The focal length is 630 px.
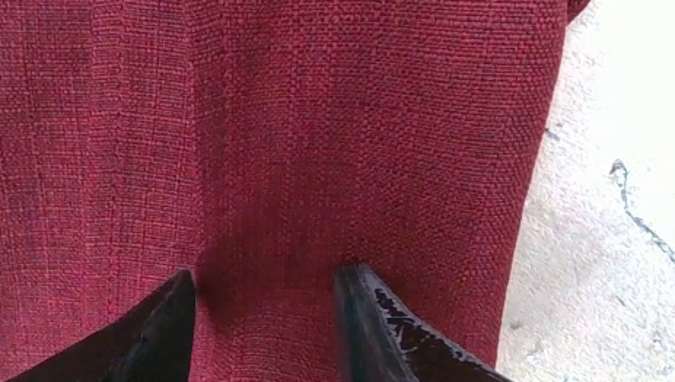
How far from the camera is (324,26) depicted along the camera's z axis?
12.7 centimetres

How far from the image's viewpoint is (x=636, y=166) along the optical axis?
0.451 feet

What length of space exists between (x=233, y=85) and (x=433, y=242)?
5.5 cm

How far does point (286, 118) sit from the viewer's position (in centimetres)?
13.4

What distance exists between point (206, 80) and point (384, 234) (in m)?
0.051

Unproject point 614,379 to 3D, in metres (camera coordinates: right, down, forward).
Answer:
(0.067, 0.045, 0.155)

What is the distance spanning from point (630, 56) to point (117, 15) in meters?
0.109

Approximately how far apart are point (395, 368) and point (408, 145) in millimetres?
57

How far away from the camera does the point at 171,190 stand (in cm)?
14.4

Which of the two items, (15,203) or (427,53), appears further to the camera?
(15,203)

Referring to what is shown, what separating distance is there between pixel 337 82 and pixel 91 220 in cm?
7.0

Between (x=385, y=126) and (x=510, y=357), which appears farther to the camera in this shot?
(x=510, y=357)

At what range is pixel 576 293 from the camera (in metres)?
0.149

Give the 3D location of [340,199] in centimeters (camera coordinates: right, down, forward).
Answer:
(0.0, 0.2, 14.0)

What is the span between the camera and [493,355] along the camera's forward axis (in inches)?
5.91

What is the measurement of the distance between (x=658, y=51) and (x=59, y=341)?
0.519ft

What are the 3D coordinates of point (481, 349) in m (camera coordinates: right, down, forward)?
(0.033, 0.037, 0.148)

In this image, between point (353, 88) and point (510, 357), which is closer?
point (353, 88)

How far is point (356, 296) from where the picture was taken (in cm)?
12.5

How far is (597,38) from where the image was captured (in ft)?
0.426

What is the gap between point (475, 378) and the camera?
8.7cm
